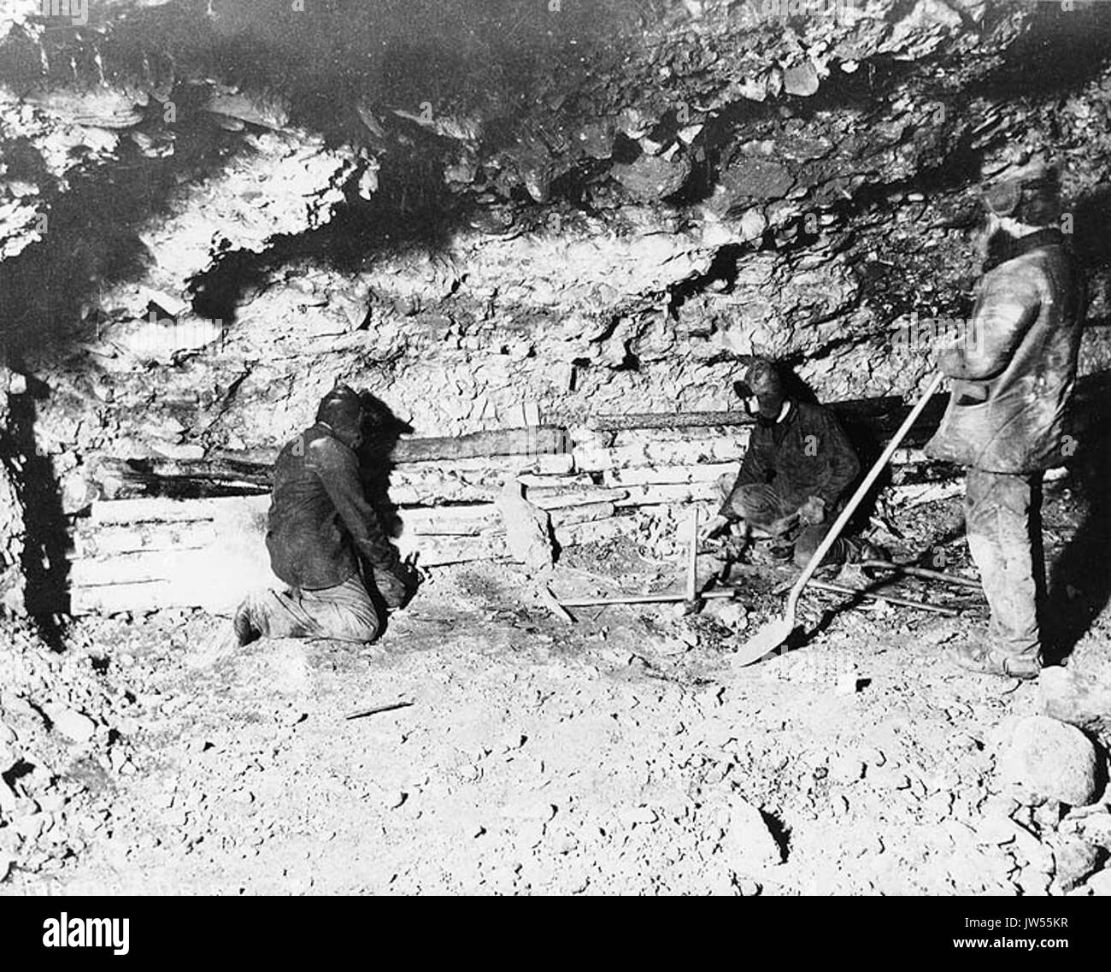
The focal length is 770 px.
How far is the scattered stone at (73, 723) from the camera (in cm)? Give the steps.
Opposite edges: (44, 708), (96, 732)
Real size: about 28.1 cm
Size in pixels = sqrt((96 - 44)^2 + (732 - 708)^2) = 57 px
Depth = focal length * real size / size in pixels = 770 * 28.1 / 57 = 379.6 cm
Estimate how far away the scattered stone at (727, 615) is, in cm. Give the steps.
Opposite edges: (704, 605), (747, 623)
Real size: about 29.0 cm
Size in pixels = sqrt((747 - 704)^2 + (623 - 605)^2) = 47 px
Depth = focal length * real size / size in pixels = 770 * 29.0 / 47 = 475.1 cm
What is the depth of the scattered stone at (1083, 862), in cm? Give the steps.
Opposite edges: (1065, 839), (1065, 894)
Real size: about 19.8 cm
Size in pixels = 894 - 839 = 55 px
Depth = focal length * real size / size in pixels = 770 * 19.8 / 55 = 277.2 cm
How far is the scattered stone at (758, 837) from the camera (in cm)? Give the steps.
Opposite edges: (731, 799), (769, 868)
Real size: about 30.4 cm
Size in pixels = sqrt((769 - 731)^2 + (868 - 799)^2) = 79 px
Depth = focal length * real size / size in pixels = 770 * 30.4 / 79 = 296.3 cm
